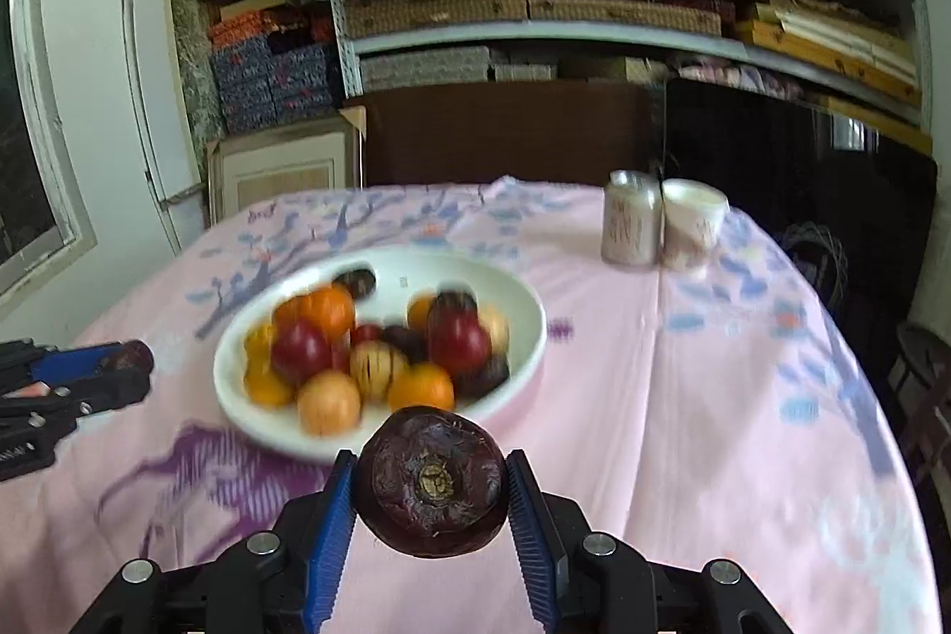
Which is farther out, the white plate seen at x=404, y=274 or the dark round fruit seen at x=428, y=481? The white plate.
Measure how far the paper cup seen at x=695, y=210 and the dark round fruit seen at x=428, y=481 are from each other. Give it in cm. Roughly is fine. 38cm.
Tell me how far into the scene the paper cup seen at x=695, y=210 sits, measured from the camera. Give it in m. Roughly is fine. 0.34m.
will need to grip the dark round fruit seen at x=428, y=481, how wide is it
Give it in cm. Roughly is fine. 4cm.
